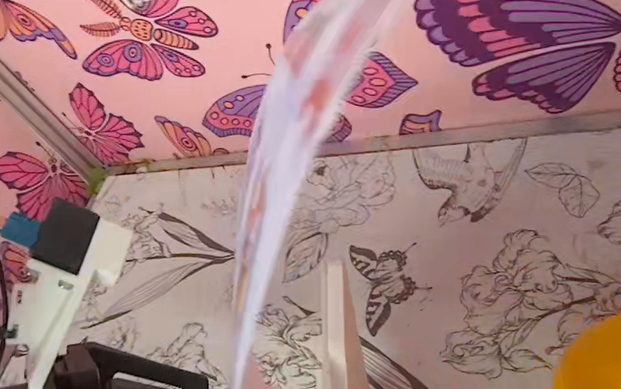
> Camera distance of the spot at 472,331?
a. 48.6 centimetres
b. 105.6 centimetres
a
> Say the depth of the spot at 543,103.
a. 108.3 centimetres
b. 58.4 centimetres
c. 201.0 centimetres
b
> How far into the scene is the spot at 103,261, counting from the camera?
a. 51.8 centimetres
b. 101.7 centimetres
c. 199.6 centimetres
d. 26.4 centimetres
d
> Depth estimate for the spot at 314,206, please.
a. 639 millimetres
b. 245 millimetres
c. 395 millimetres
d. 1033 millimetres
a
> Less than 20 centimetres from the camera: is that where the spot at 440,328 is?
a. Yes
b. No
b
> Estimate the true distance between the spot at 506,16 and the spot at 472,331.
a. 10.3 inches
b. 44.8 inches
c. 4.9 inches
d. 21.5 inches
a
